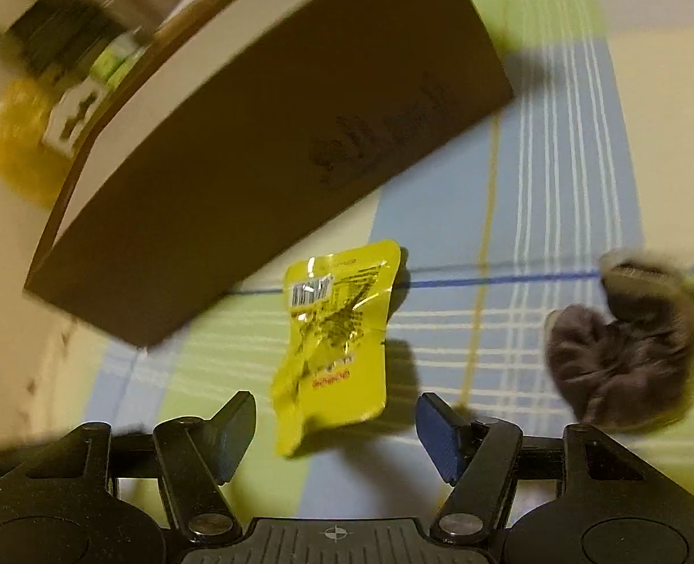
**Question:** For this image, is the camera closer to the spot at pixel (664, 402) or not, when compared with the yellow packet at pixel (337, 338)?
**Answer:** yes

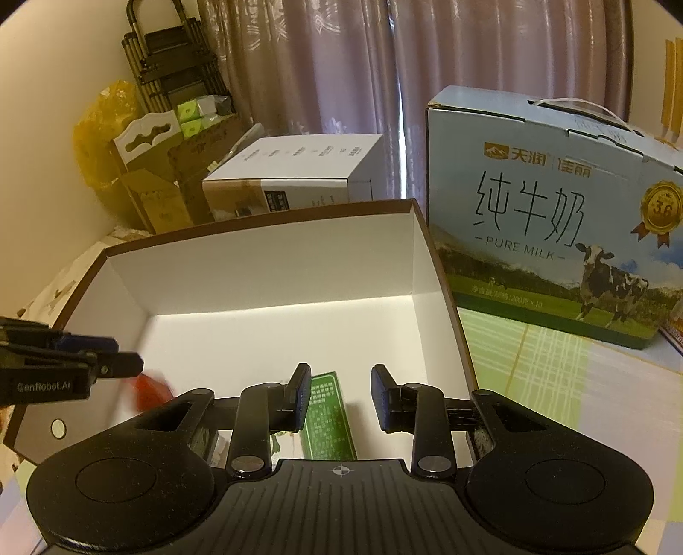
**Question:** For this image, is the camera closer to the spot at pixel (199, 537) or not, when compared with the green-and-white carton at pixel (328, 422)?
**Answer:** yes

